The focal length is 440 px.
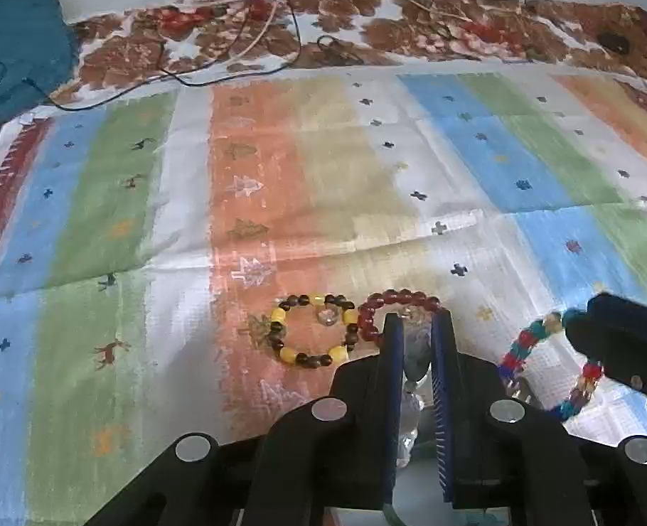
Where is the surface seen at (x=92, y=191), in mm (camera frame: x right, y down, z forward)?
(-293, -79, 488)

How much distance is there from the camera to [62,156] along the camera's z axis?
541 mm

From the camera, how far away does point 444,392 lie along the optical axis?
86mm

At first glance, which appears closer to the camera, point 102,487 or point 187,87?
point 102,487

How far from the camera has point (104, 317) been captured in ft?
1.19

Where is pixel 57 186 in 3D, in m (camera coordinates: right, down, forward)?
(-0.360, -0.088, 0.497)

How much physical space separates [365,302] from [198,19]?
78.0 centimetres

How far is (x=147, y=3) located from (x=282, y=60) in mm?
449

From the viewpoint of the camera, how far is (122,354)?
13.39 inches

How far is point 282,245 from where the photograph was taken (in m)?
0.43

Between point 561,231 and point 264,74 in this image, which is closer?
point 561,231

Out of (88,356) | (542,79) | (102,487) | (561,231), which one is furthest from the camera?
(542,79)

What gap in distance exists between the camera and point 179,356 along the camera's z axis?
34.1cm

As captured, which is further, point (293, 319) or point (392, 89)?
point (392, 89)

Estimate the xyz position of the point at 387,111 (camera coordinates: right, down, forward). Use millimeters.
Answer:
(89, -223, 611)

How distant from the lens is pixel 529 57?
79.7 centimetres

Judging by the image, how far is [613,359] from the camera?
0.12 m

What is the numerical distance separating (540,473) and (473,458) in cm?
1.3

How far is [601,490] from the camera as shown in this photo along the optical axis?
58 mm

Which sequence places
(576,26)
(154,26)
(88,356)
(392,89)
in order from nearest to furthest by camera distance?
(88,356) < (392,89) < (154,26) < (576,26)

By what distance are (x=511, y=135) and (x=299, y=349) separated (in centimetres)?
44.8

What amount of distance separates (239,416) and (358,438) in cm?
24.8

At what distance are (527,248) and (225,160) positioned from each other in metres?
0.37
